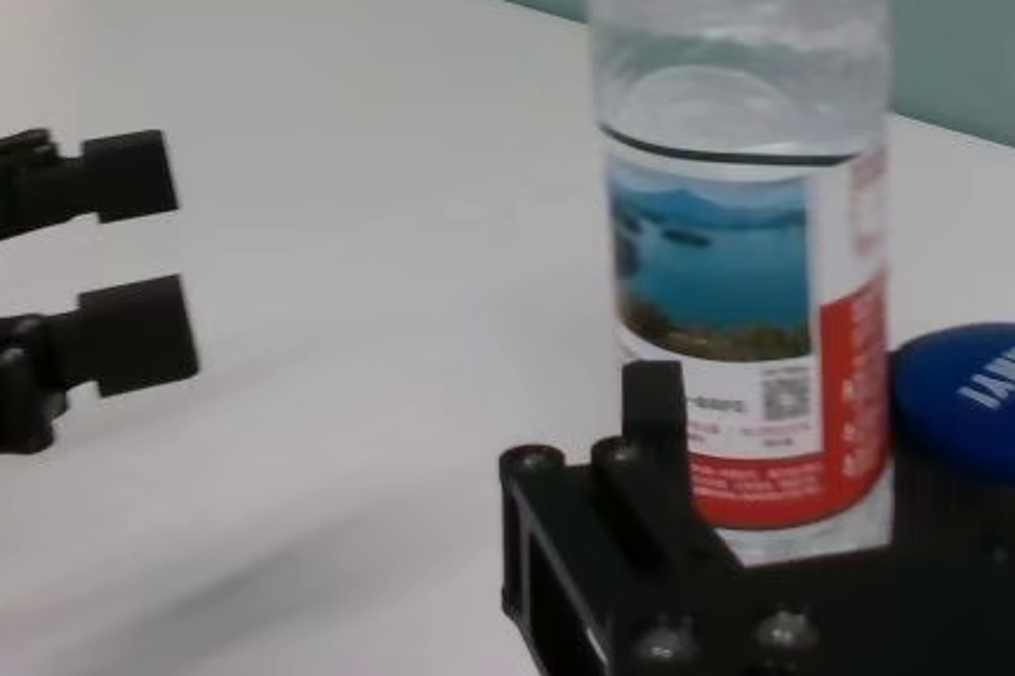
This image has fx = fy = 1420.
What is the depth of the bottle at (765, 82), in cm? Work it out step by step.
True size ≈ 6.2 cm
Endpoints: (592, 84), (891, 82)
Size in pixels = √((891 − 592)² + (84 − 82)²) = 299 px
Depth = focal length × true size / size in pixels = 1420 × 6.2 / 299 = 29.4 cm
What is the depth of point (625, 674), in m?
0.10
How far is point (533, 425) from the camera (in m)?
0.45
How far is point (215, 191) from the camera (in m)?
0.65
